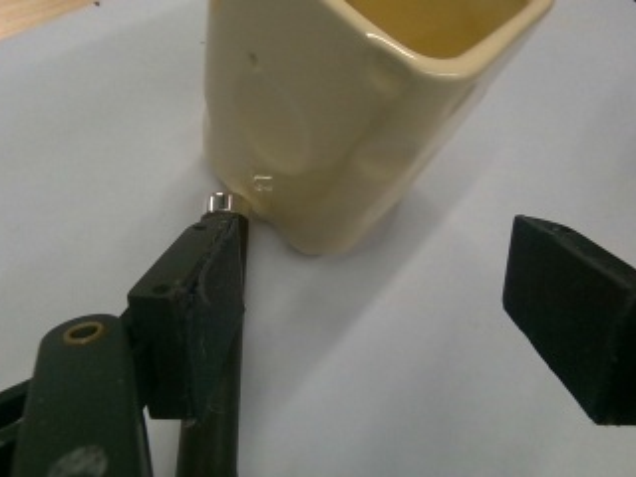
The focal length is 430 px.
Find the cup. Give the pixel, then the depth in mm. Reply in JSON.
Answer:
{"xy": [356, 110], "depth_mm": 113}

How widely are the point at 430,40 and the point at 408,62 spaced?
0.294 feet

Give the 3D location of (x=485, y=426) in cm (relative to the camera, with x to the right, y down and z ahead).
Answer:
(7.0, 7.8, 17.6)

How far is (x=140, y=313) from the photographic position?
7.0cm

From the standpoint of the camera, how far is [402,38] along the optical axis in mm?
180

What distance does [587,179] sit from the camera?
0.263m

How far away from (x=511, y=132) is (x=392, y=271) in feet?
0.447

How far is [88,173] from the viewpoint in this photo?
0.184 metres

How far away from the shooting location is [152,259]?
0.571 feet

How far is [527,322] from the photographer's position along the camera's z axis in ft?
0.314

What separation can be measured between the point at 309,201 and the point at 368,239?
0.058 metres

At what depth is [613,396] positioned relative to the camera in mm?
72

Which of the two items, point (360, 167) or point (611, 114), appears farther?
point (611, 114)

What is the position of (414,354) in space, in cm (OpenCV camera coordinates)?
(4.1, 5.0, 18.3)

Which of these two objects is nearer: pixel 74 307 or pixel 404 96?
pixel 404 96

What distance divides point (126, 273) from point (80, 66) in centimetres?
11.0

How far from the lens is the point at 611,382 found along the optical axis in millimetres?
72

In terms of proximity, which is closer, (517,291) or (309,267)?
(517,291)
